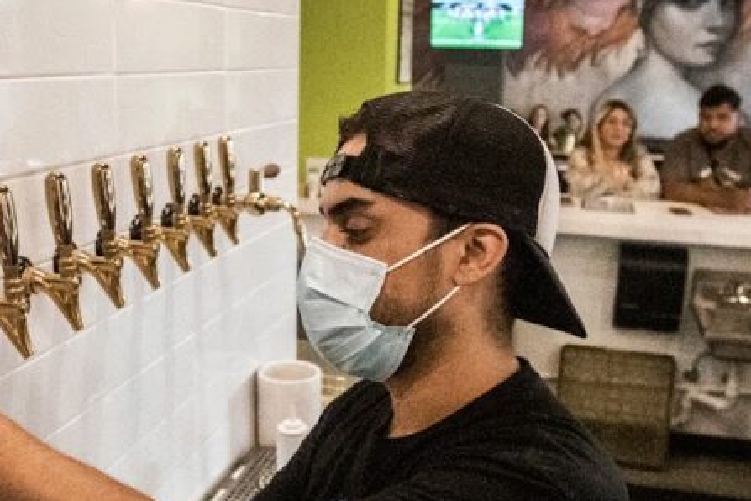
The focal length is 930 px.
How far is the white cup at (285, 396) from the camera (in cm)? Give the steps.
Opposite edges: (273, 362), (272, 444)
Real size ≈ 18.9 cm
Size in the image = √((273 - 272)² + (444 - 362)²) = 82 px
Distance from the camera = focal length · real size / size in the image = 930 · 18.9 / 82 = 214.4 cm
